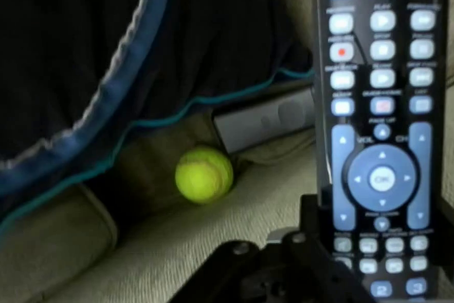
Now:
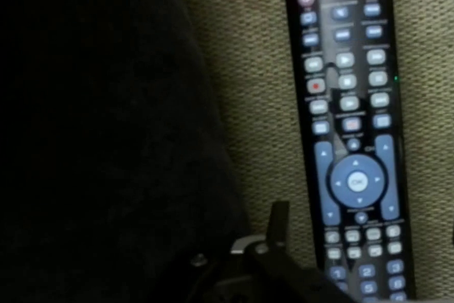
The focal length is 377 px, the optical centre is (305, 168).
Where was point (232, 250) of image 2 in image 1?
on the gripper
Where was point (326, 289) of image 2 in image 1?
on the gripper
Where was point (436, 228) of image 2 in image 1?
out of view
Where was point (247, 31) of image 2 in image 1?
out of view
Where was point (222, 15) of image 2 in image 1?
out of view
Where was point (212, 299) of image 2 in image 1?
on the gripper
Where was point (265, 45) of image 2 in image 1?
out of view
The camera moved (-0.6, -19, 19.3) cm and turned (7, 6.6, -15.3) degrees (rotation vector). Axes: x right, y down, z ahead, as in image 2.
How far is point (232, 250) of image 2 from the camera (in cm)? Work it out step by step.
Match in image 1: it moves with the camera, so can't triangulate
Estimated depth ≈ 12.7 cm
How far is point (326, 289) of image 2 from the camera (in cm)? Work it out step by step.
Match in image 1: it moves with the camera, so can't triangulate
Estimated depth ≈ 9.3 cm
